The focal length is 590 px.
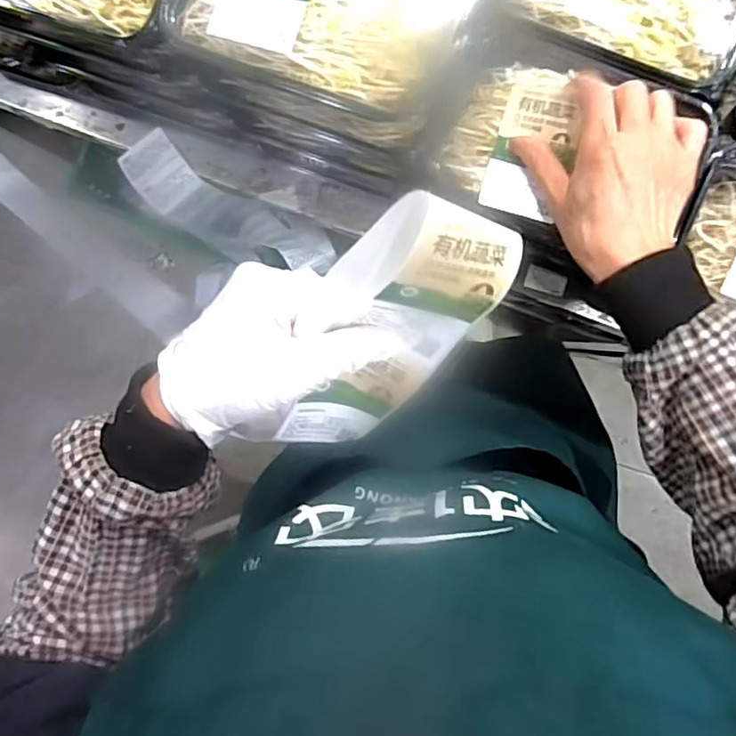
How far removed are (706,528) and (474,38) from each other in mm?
360

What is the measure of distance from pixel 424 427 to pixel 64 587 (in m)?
0.28

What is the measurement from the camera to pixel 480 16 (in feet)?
1.35

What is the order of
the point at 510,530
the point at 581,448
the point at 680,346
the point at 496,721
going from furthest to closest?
1. the point at 581,448
2. the point at 680,346
3. the point at 510,530
4. the point at 496,721

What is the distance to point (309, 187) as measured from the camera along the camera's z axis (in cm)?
61.6

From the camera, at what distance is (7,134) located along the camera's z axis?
112.6 centimetres

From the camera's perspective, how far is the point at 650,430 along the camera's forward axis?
1.237 feet

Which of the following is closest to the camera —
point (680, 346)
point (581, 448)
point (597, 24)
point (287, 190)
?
point (680, 346)

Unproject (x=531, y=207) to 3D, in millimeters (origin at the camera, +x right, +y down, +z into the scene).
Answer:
(115, -115, 415)

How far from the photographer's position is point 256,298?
0.948ft

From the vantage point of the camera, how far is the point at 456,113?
1.411 feet

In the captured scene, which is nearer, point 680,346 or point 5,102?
point 680,346

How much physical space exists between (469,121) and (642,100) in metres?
0.11

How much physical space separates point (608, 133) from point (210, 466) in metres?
0.32

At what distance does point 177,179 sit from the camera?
2.027 ft

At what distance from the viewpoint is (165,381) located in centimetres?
28.2

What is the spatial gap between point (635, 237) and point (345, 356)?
0.683 ft

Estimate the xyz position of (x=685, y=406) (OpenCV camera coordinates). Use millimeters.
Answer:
(187, 21, 357)

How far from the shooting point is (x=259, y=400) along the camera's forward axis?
28.0 centimetres

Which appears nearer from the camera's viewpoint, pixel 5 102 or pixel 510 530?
pixel 510 530

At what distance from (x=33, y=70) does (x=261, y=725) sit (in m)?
0.58

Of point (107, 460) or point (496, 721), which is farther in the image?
point (107, 460)

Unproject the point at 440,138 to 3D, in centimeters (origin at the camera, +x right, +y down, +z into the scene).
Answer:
(5.4, -17.6, 44.1)
